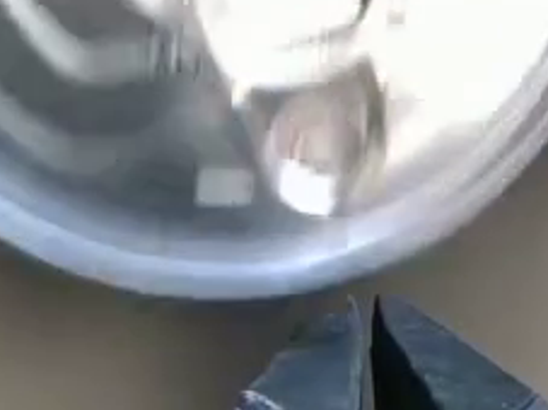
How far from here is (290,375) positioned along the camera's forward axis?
0.259 ft

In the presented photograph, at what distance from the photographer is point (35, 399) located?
4.71 inches

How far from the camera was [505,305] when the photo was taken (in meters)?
0.14

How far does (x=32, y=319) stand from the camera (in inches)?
4.56

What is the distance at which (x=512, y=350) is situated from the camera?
14.8 cm

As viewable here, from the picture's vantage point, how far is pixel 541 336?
0.15 m
